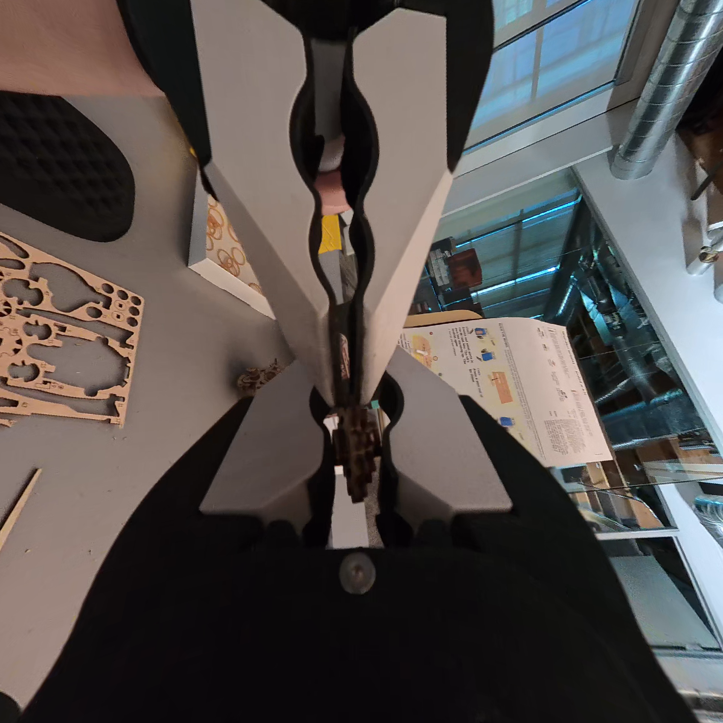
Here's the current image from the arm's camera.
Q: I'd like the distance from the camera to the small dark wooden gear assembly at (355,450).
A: About 8 cm.
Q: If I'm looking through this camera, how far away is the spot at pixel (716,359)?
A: About 213 cm.
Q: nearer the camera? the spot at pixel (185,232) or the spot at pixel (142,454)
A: The spot at pixel (142,454).
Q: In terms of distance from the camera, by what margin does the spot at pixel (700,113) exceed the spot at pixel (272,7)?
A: About 248 cm.
